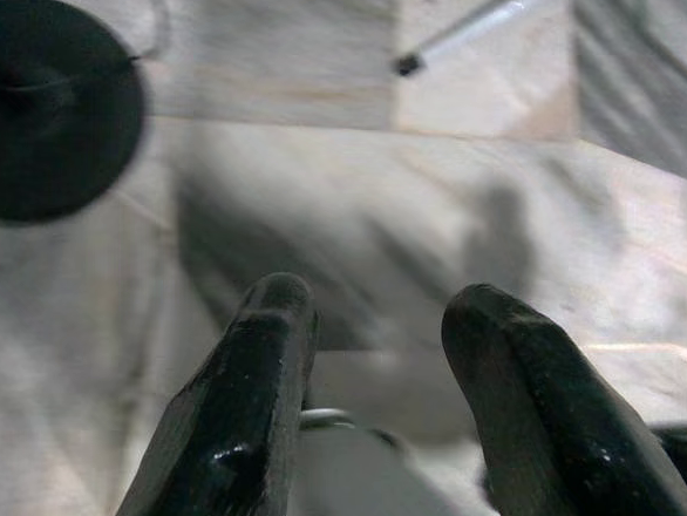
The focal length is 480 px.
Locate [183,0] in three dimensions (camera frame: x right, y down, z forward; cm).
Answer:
(-21.9, -35.4, 65.2)

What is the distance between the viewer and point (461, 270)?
661mm

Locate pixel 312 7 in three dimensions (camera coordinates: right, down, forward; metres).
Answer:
(-0.043, -0.357, 0.675)

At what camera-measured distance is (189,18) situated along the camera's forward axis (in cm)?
65.0

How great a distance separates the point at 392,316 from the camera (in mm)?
642

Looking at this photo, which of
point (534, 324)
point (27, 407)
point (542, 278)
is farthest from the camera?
point (542, 278)

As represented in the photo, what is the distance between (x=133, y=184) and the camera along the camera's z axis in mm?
611

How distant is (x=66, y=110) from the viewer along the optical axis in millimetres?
582

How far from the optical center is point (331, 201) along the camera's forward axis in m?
0.646

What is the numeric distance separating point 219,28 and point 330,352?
466 mm

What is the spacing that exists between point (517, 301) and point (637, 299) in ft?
2.430

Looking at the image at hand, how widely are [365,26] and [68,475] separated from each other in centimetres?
70.1

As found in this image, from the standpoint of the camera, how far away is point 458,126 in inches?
26.93

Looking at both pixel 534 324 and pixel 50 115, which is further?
pixel 50 115

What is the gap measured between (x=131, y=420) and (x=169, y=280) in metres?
0.175

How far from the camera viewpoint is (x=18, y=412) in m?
0.562

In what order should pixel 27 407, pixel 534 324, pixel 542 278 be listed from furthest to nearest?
pixel 542 278, pixel 27 407, pixel 534 324

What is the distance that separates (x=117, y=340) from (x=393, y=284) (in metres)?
0.358

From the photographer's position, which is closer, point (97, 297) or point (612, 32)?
point (97, 297)

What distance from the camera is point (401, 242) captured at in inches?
25.75

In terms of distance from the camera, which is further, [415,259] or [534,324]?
[415,259]

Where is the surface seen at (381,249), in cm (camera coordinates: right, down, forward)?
(5.3, -1.2, 64.9)

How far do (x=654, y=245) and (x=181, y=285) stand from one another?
2.262 ft
